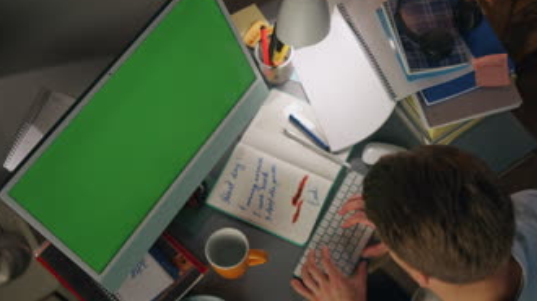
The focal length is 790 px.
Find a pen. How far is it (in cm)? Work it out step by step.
Pixel: (316, 148)
Edge pixels: (283, 130), (350, 168)
Span in the image = √((350 − 283)² + (168 − 130)²) = 77 px
Real span ≈ 15.3 cm
Distance = focal length × real span / span in the image = 790 × 15.3 / 77 = 157.0 cm
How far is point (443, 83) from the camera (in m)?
1.557
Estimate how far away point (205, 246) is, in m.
1.458
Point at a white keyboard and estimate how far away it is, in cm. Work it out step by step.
Pixel: (339, 235)
Edge pixels: (321, 267), (357, 173)
Span in the image = √((357 − 321)² + (267 − 173)²) = 101 px
Real span ≈ 19.3 cm
Distance = focal length × real span / span in the image = 790 × 19.3 / 101 = 151.0 cm
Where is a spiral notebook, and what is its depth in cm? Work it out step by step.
Pixel: (130, 300)
Edge pixels: (62, 285), (200, 279)
Span in the image = √((200 − 62)² + (285 − 279)²) = 138 px
Real span ≈ 24.8 cm
Distance = focal length × real span / span in the image = 790 × 24.8 / 138 = 142.0 cm
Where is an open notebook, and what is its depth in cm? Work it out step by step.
Pixel: (275, 174)
Edge pixels: (274, 233), (277, 90)
Span in the image = √((277 − 274)² + (233 − 90)²) = 143 px
Real span ≈ 28.0 cm
Distance = focal length × real span / span in the image = 790 × 28.0 / 143 = 154.7 cm
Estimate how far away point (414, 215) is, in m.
1.241
